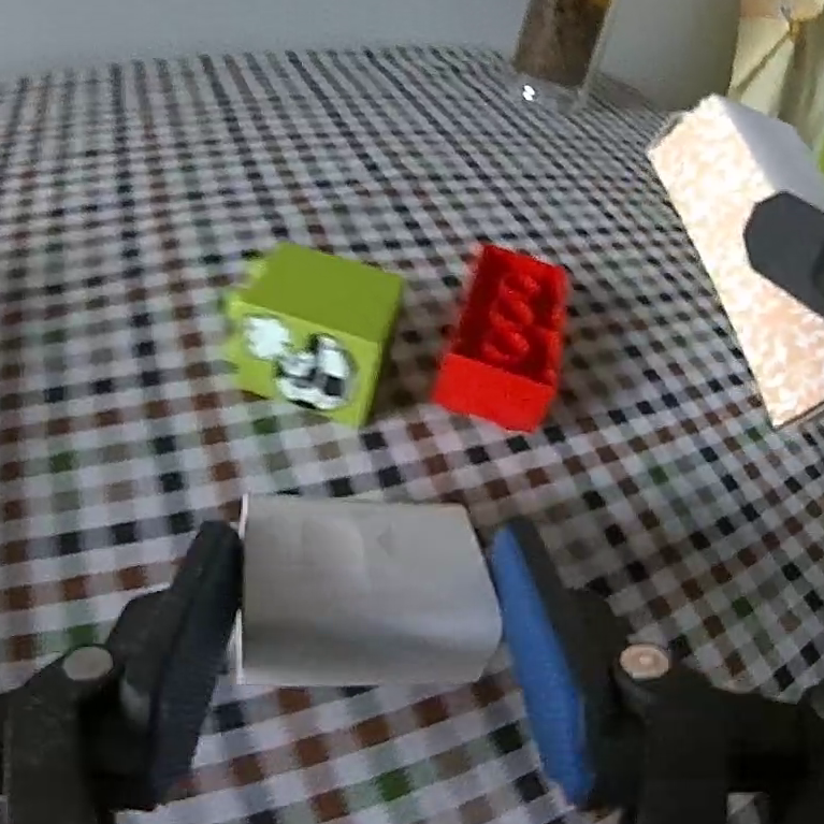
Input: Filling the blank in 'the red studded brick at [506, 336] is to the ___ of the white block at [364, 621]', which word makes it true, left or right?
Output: right
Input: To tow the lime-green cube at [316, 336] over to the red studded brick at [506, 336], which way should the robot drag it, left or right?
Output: right
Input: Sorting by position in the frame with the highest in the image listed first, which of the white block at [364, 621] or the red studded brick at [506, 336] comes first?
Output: the red studded brick
